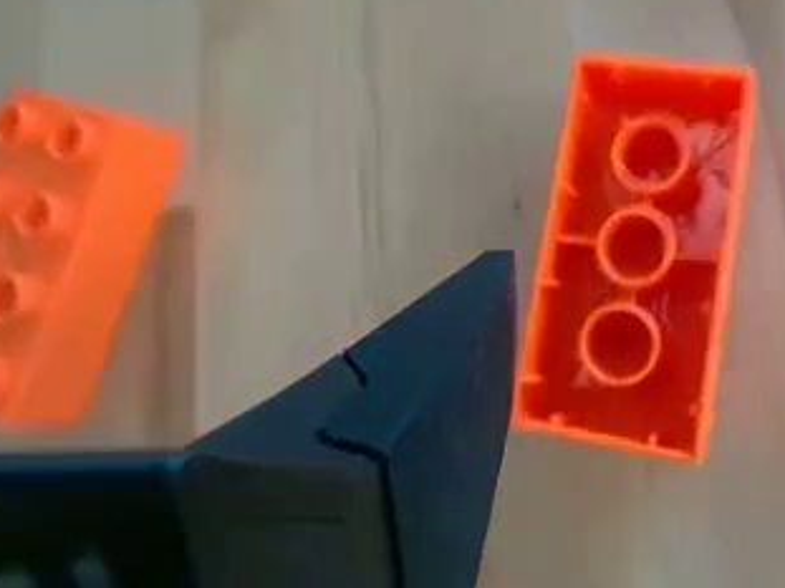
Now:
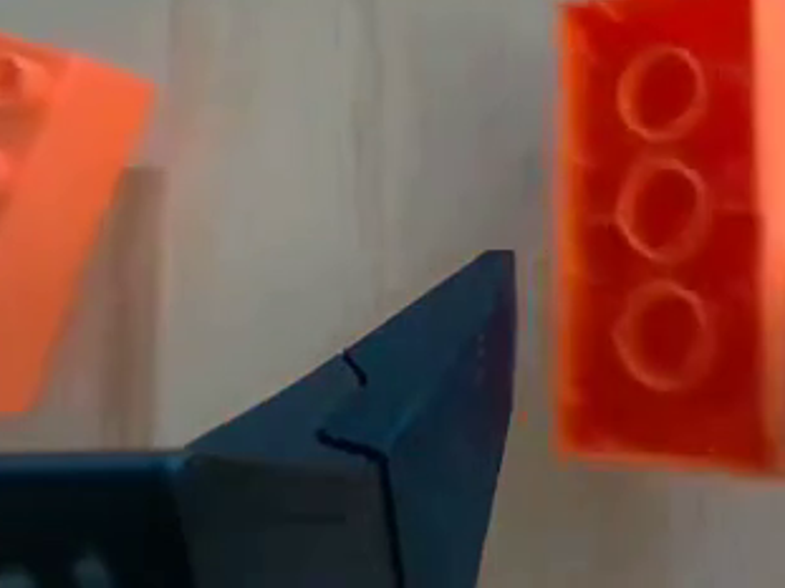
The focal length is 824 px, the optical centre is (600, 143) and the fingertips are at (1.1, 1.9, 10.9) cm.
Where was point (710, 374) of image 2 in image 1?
[654, 375]
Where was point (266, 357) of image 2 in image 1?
[286, 368]
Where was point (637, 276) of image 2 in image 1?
[607, 296]
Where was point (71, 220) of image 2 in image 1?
[119, 255]
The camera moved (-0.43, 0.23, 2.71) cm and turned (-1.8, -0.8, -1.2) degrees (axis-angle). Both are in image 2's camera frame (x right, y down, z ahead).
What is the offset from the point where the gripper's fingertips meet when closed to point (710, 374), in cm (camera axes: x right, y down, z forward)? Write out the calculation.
In image 1: (654, 375)
Lens distortion: small
With the camera's turn undone = (654, 375) rotated by (1.8, 0.8, 1.2) degrees = (661, 349)
Parallax in x = 661 − 710 = -49 px
Pixels from centre = 661 − 600 = 61 px
Depth = (focal length × move right − pixels from centre × move ahead) ÷ parallax = (824 × (-0.43) − 61 × 2.71) ÷ (-49) = (-354.32 − 165.31) ÷ (-49) = -519.63 ÷ (-49) = 10.6 cm
Right of the camera = (x − centre x) × depth ÷ focal length = (710 − 600) × 10.6 ÷ 824 = 1.4 cm
Down from the camera = (y − centre y) × depth ÷ focal length = (374 − 143) × 10.6 ÷ 824 = 3.0 cm
From the fingertips = (right, down, depth) − fingertips = (1.4, 3.0, 10.6) − (1.1, 1.9, 10.9) = (0.3, 1.1, -0.3) cm
Between the fingers? yes
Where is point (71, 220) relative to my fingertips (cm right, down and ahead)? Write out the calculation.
In image 1: (119, 255)
Lens distortion: small
With the camera's turn undone = (119, 255) rotated by (1.8, 0.8, 1.2) degrees = (134, 218)
Parallax in x = 134 − 71 = 63 px
Pixels from centre = 134 − 600 = -466 px
Depth = (focal length × move right − pixels from centre × move ahead) ÷ parallax = (824 × (-0.43) − (-466) × 2.71) ÷ 63 = (-354.32 − (-1262.86)) ÷ 63 = 908.54 ÷ 63 = 14.4 cm
Right of the camera = (x − centre x) × depth ÷ focal length = (71 − 600) × 14.4 ÷ 824 = -9.2 cm
Down from the camera = (y − centre y) × depth ÷ focal length = (220 − 143) × 14.4 ÷ 824 = 1.3 cm
From the fingertips = (right, down, depth) − fingertips = (-9.2, 1.3, 14.4) − (1.1, 1.9, 10.9) = (-10.3, -0.6, 3.5) cm
Between the fingers? no
